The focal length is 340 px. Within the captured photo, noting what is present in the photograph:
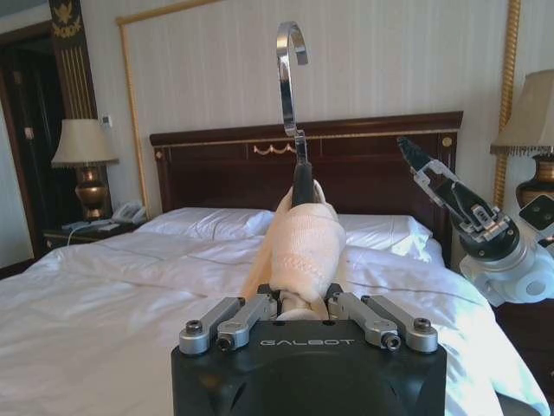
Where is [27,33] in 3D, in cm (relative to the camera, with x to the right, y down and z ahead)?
(-204.6, -145.7, 275.9)

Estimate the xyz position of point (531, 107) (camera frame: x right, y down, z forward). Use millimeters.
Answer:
(1001, -414, 1340)

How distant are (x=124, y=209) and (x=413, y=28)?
213.2cm

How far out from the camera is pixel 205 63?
7.198 ft

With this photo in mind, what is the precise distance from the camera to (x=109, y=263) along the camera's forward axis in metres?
1.43

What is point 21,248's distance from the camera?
324.6 centimetres

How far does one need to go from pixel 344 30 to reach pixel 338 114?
0.44 m

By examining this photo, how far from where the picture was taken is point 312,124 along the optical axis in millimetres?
1952

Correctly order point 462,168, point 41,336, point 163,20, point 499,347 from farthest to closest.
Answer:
point 163,20, point 462,168, point 41,336, point 499,347

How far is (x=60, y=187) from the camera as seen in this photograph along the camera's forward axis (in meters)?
3.40

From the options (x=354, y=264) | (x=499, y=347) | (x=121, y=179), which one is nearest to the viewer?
(x=499, y=347)

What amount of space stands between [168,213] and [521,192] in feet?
6.30

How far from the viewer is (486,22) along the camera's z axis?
158.6 cm

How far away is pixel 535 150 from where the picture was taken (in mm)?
1328

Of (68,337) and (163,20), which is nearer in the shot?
(68,337)

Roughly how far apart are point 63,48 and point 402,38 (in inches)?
97.53

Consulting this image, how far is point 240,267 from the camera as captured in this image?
124.5 centimetres

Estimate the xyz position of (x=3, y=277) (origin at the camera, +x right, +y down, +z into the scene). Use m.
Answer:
(-2.531, 0.603, 3.116)

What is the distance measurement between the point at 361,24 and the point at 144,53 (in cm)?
148.1

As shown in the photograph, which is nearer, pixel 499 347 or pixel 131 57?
pixel 499 347

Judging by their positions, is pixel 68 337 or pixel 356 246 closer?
pixel 68 337

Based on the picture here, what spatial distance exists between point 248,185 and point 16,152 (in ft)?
8.05

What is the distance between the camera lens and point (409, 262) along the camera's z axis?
1218 mm
